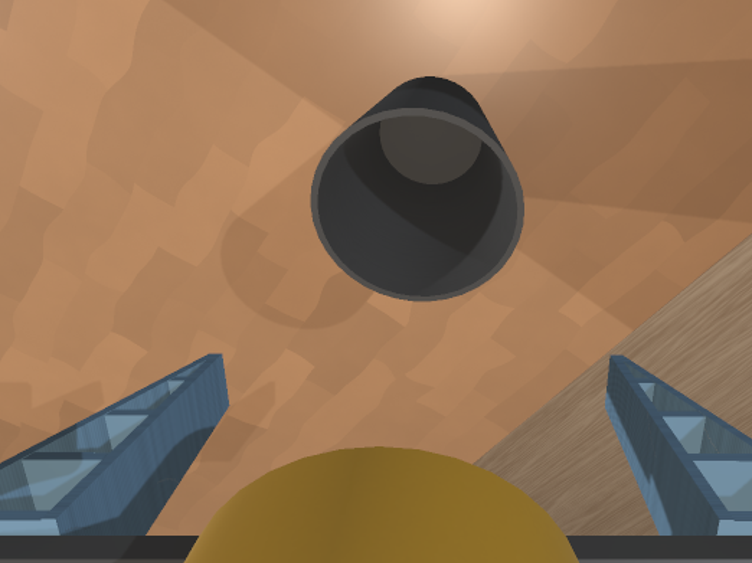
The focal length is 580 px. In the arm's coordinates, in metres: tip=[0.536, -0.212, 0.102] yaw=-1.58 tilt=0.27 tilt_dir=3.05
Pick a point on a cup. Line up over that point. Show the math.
Cup: at (418, 195)
Where the gripper would land: (445, 133)
Error right in the picture ≈ -0.016 m
Error up in the picture ≈ -0.032 m
Picture right, in the arm's axes = (cos(yaw), sin(yaw)) = (cos(-1.58), sin(-1.58)) = (-0.009, -1.000)
Picture up, in the arm's axes = (-sin(yaw), cos(yaw)) = (1.000, -0.009)
Move = error right × picture right + error up × picture up = -0.016 × (-0.009, -1.000) + (-0.032) × (1.000, -0.009) = (-0.032, 0.016) m
Target = tip + move = (0.536, -0.212) + (-0.032, 0.016) = (0.504, -0.196) m
Length of the move = √((-0.032)² + 0.016²) = 0.036 m
Already lined up (within 0.02 m)? 0.036 ≥ 0.02, so no
